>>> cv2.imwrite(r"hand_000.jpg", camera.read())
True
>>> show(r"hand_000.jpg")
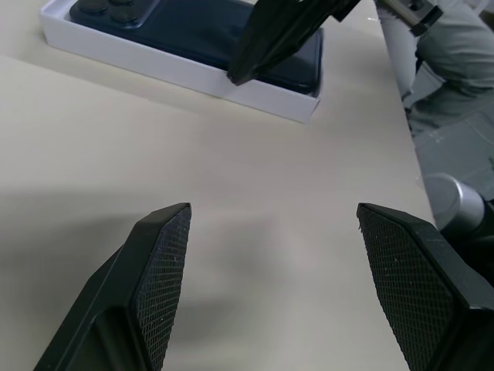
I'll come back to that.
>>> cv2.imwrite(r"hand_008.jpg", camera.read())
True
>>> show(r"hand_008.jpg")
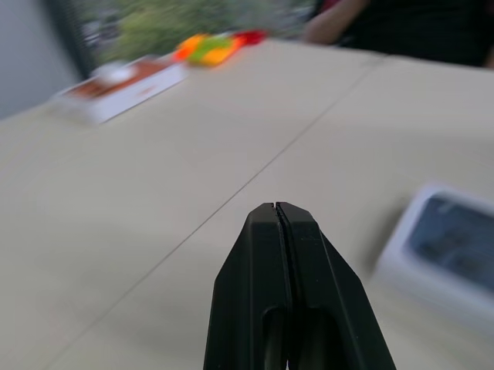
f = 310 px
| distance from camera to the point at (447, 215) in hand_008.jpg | 20.5 cm |
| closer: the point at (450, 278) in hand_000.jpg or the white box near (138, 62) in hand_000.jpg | The point at (450, 278) in hand_000.jpg |
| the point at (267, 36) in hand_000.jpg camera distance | 16.0 cm |
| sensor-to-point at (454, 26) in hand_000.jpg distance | 86.7 cm |
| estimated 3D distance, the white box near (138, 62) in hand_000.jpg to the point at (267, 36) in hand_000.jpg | 8.0 cm |
